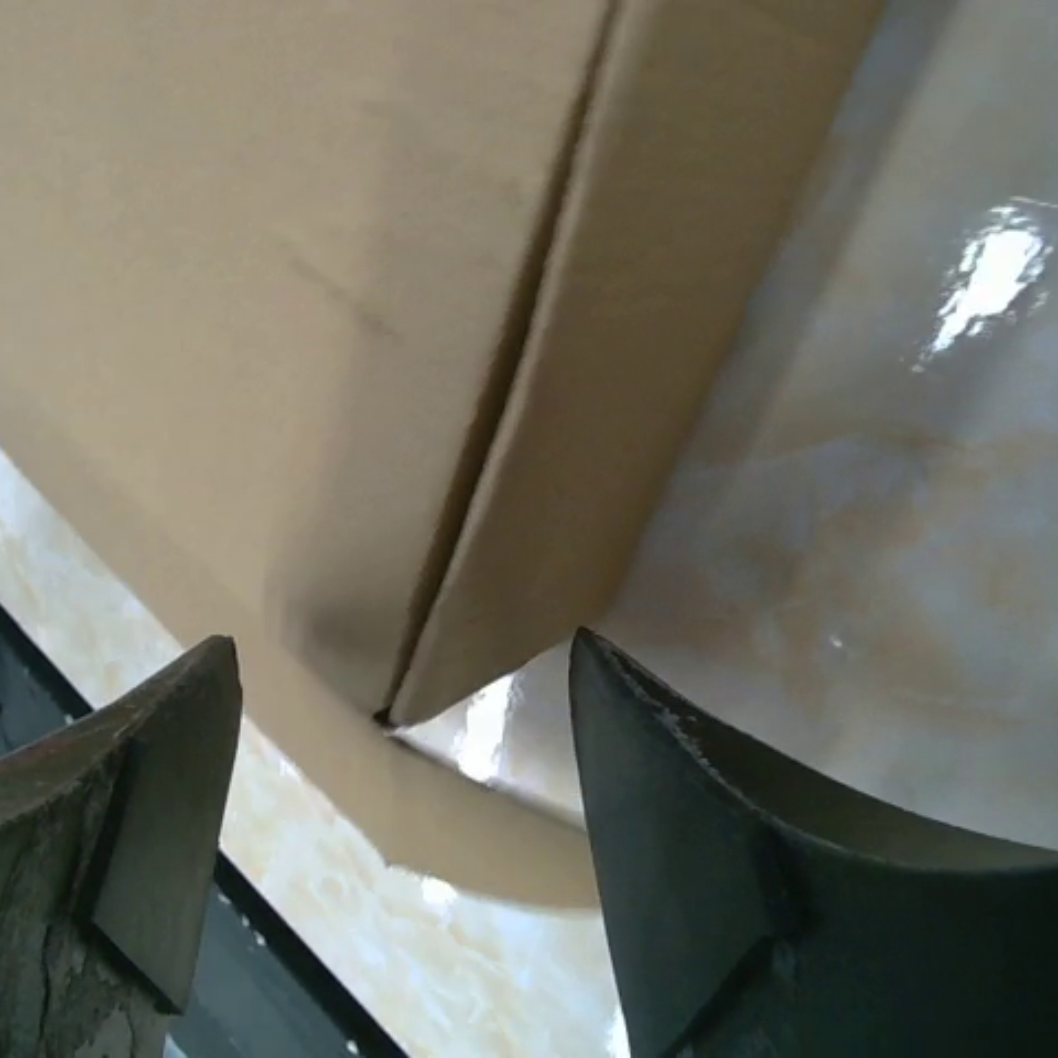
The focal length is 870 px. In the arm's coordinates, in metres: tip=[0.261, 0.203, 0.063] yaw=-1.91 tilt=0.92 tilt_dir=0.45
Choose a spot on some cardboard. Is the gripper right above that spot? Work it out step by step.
Cardboard: pixel (342, 303)
Where the gripper would land: (405, 653)
Error right in the image ≈ -0.002 m
Error up in the image ≈ 0.059 m
Image right, in the arm's axes = (cos(yaw), sin(yaw)) = (cos(-1.91), sin(-1.91)) = (-0.333, -0.943)
Image up, in the arm's axes = (-sin(yaw), cos(yaw)) = (0.943, -0.333)
Move = error right · image right + error up · image up = -0.002 · (-0.333, -0.943) + 0.059 · (0.943, -0.333) = (0.056, -0.018) m
New position = tip + move = (0.261, 0.203) + (0.056, -0.018) = (0.317, 0.185) m
Length of the move = √(0.056² + (-0.018)²) = 0.059 m
Lined up (within 0.02 m)? 0.059 ≥ 0.02, so no
